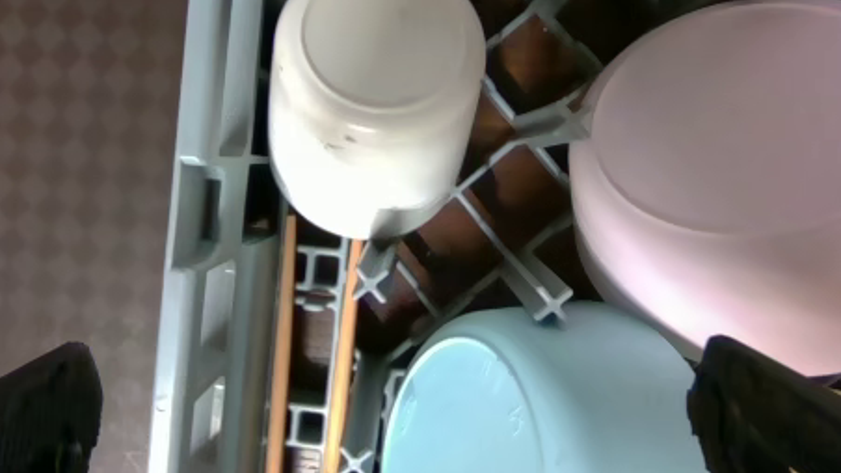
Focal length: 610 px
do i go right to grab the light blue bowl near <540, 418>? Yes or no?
Yes

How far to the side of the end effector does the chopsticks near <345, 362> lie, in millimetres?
Left by 17 millimetres

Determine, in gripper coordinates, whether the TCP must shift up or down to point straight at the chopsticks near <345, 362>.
Down

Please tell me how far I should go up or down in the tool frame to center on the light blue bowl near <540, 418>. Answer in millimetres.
Down by 47 millimetres

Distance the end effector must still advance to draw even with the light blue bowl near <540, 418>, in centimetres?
4.0 centimetres

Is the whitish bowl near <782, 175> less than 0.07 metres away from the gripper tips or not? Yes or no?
No

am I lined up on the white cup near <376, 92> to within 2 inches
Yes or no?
Yes

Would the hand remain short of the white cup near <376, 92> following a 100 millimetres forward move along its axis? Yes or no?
No

